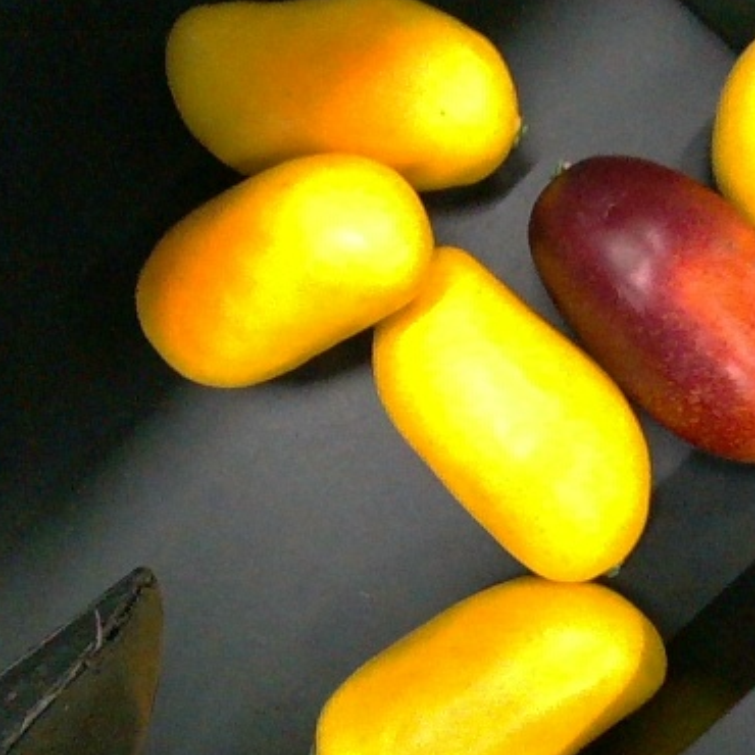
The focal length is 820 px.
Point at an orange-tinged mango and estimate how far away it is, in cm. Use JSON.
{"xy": [286, 266], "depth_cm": 22.7}
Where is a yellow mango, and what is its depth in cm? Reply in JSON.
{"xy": [490, 725], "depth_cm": 24.4}
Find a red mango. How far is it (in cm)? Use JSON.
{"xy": [688, 307], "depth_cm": 22.9}
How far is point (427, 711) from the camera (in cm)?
24.9
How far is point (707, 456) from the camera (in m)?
0.284
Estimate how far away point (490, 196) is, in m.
0.294
